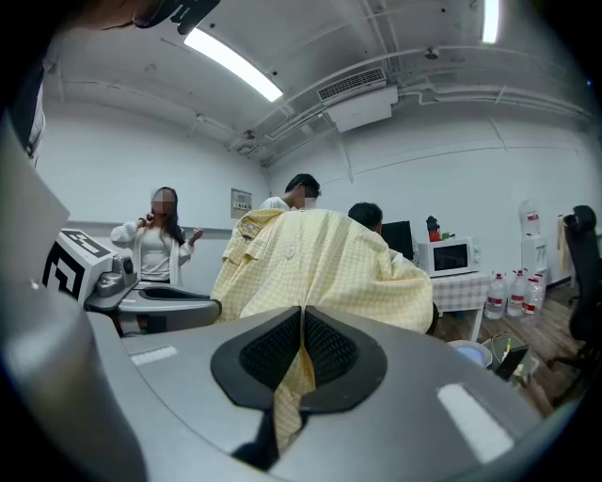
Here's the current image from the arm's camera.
The estimated depth of point x=349, y=136 from the camera is 208 cm.
From point x=346, y=184 to point x=254, y=152 it is 197 cm.
In this image, the depth of point x=198, y=152 is roughly 186 cm.
